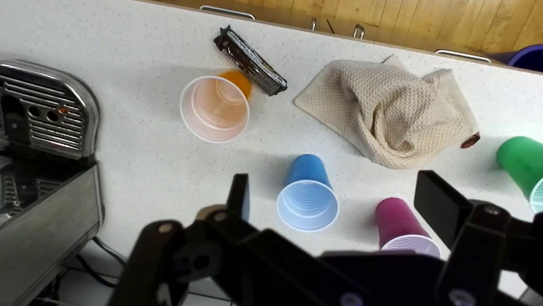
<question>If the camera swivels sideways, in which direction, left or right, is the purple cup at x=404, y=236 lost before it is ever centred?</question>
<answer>Left.</answer>
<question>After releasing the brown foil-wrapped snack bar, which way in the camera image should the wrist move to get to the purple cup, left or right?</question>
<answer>Right.</answer>
